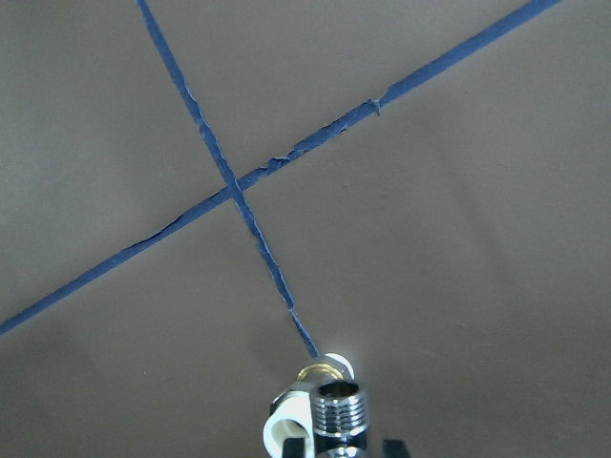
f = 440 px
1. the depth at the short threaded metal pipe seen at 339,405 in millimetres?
172
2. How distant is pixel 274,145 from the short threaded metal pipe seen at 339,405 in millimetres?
215
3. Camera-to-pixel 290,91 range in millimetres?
331
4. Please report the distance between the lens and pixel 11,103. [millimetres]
416
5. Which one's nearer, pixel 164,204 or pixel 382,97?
pixel 382,97
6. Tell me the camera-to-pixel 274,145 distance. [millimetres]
338
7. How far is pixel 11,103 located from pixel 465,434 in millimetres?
482
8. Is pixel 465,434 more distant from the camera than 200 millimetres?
Yes
